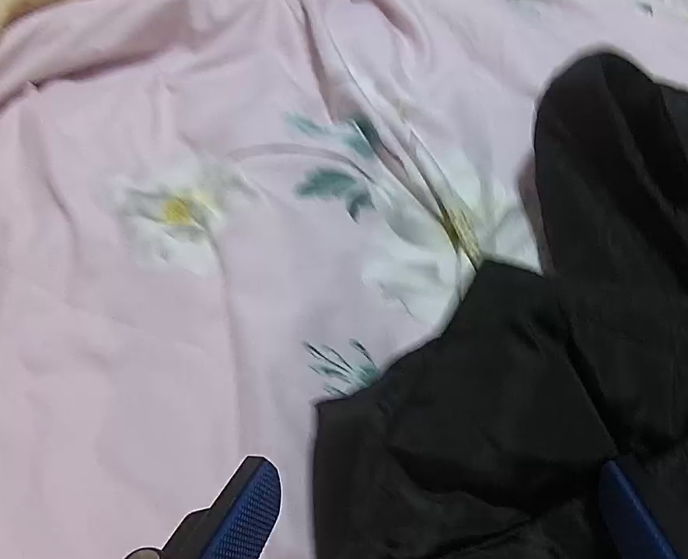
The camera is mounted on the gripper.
The spot at x=153, y=189 vs the spot at x=256, y=103, which is nearer the lens?
spot at x=153, y=189

What distance is there between the spot at x=153, y=189 and the spot at x=352, y=274 (centimeters)?
15.3

I want to know how far the spot at x=251, y=228 is from the camera. Use centimeters.
26.7

What's nearer the camera in this picture, the spot at x=413, y=160 or the spot at x=352, y=274?
spot at x=352, y=274

